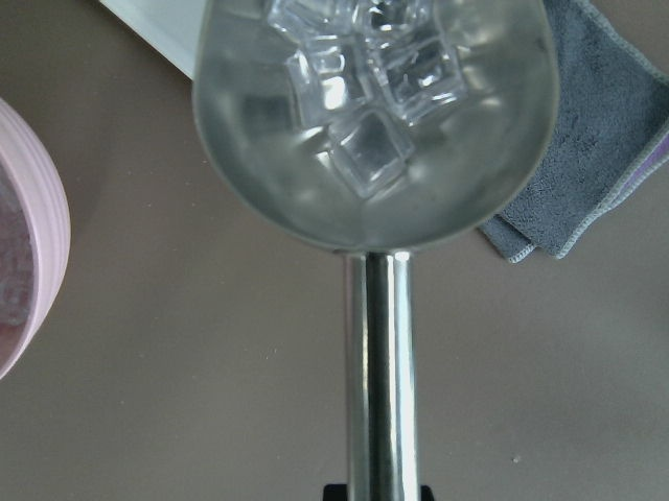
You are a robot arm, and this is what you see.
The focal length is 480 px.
How far back from the lens is the spot at [474, 24], in cm? No need to be exact. Spell it out.
Sixteen centimetres
I need to know if the spot at [50, 266] is closer than 12 centimetres to the camera. Yes or no?
No
Report the depth value at the spot at [421, 206]. Use cm. No need to be exact. Spell it out.
Fourteen centimetres
depth of the spot at [179, 28]
Use cm. No need to be exact. Spell it out.
Twenty-eight centimetres
